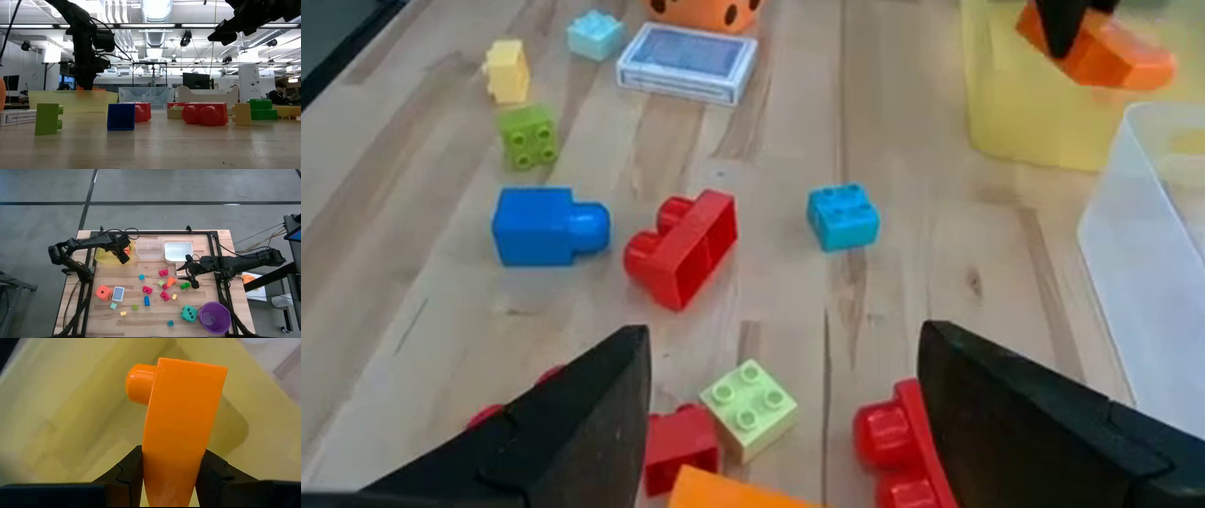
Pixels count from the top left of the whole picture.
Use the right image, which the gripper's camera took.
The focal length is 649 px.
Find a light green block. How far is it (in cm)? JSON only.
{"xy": [751, 405], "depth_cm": 28.4}
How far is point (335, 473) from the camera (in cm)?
27.5
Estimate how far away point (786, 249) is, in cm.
37.6
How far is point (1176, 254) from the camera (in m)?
0.293
